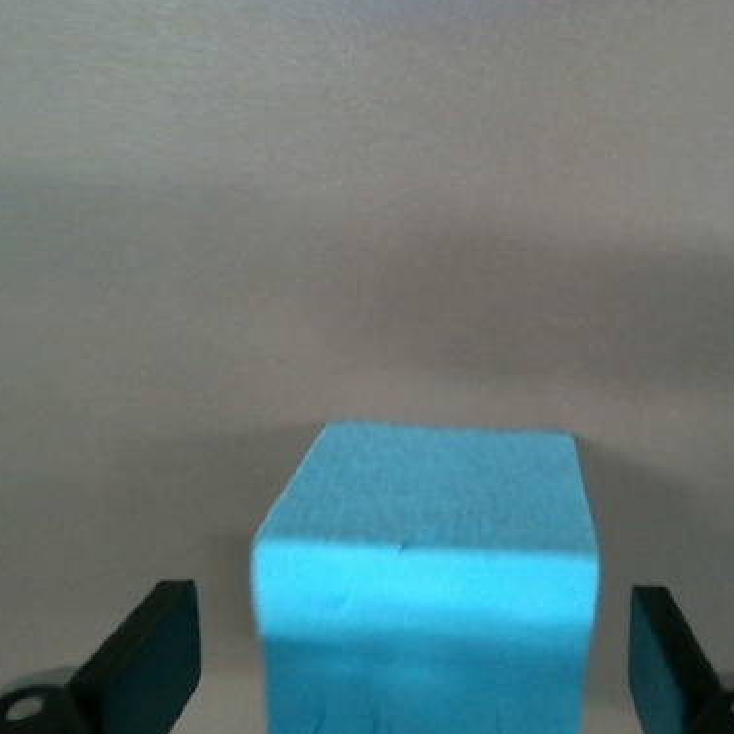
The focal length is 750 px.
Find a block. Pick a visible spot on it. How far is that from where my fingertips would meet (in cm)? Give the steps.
Where the fingertips would meet: at (421, 603), depth ≈ 16.4 cm
Block: at (423, 559), depth ≈ 12.5 cm
Ahead = object depth - fingertip depth = 12.5 - 16.4 = -3.9 cm
Right of the fingertips ≈ 0.3 cm
Down from the fingertips ≈ -2.1 cm
Total distance = √(ahead² + right² + down²) = √((-3.9)² + 0.3² + (-2.1)²) = 4.4 cm
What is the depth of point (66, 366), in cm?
17.9
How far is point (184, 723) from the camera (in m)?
0.20
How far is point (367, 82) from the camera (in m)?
0.16
